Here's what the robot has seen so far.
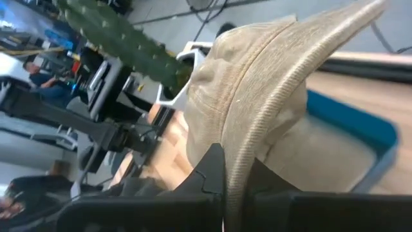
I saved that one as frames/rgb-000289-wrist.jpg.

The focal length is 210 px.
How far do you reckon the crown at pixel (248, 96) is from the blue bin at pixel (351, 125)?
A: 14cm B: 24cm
B
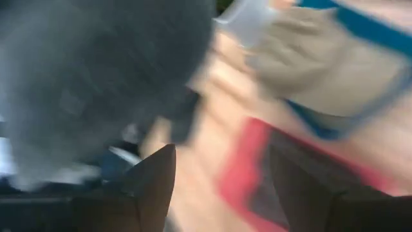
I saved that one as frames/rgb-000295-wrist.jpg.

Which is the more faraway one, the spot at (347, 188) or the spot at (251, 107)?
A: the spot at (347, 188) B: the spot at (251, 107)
B
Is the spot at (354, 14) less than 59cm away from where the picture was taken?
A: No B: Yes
B
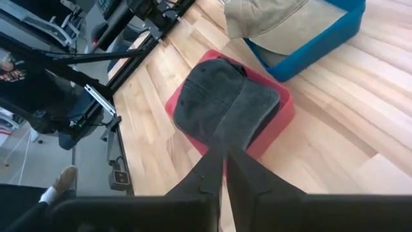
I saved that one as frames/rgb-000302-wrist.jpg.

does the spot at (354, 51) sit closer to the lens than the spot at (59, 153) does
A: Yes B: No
A
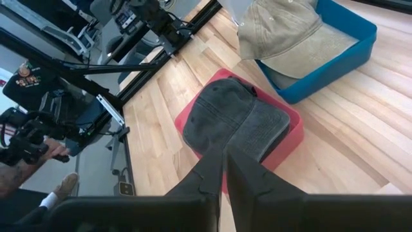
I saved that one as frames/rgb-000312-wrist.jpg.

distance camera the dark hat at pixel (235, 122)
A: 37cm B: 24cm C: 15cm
A
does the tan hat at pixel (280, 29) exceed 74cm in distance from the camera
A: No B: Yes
A
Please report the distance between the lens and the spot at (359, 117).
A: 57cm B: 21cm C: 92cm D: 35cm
D
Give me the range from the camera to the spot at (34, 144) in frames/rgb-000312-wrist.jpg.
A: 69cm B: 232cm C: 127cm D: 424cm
A
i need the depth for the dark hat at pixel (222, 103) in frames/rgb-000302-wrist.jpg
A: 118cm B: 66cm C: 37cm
C
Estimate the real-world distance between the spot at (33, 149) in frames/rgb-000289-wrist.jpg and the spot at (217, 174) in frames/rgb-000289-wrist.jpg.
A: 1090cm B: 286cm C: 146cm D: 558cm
D
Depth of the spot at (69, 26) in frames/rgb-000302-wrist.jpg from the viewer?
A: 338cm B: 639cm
A
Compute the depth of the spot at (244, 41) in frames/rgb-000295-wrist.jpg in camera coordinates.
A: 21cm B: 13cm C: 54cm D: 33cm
C
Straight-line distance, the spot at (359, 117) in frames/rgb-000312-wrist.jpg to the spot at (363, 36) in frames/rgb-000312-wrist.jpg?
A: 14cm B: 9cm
A
